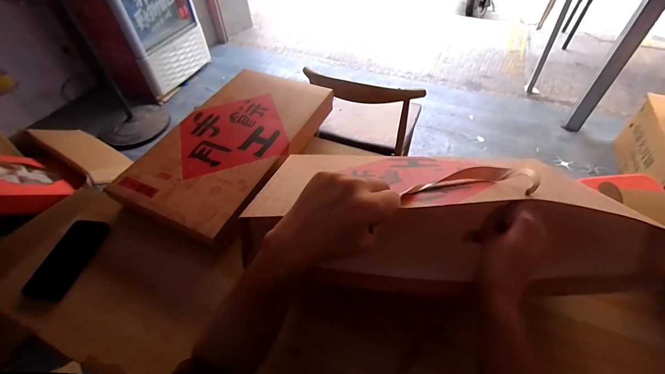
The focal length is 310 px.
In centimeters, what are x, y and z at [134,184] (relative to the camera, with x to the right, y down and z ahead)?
(-39.3, -0.4, 61.5)

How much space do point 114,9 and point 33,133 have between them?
95.9 cm

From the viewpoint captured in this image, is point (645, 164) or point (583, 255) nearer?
point (583, 255)

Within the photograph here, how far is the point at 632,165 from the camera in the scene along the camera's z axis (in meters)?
1.59

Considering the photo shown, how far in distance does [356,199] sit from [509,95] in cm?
237.1

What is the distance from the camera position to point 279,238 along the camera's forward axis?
315 millimetres

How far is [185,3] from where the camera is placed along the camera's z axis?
87.87 inches

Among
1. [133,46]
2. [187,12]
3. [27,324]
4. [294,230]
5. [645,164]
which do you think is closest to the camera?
[294,230]

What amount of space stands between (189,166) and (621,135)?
87.49 inches

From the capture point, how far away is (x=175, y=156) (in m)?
0.69

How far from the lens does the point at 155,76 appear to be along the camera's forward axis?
7.050 ft

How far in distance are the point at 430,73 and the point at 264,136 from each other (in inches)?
82.31

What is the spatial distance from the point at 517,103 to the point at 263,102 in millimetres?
1994

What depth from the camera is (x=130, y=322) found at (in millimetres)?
512

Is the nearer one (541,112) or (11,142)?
(11,142)

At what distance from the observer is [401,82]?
7.837 ft

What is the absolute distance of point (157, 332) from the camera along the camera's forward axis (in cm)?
50.5

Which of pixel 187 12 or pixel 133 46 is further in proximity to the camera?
pixel 187 12

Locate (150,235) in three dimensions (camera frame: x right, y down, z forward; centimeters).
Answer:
(-36.4, 9.7, 61.9)

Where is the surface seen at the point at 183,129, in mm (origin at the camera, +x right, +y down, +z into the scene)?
(-342, -131, 712)

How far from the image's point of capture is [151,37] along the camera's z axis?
6.806 ft

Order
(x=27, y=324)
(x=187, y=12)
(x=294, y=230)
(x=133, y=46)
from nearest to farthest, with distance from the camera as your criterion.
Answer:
1. (x=294, y=230)
2. (x=27, y=324)
3. (x=133, y=46)
4. (x=187, y=12)

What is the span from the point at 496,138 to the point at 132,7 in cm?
239.2
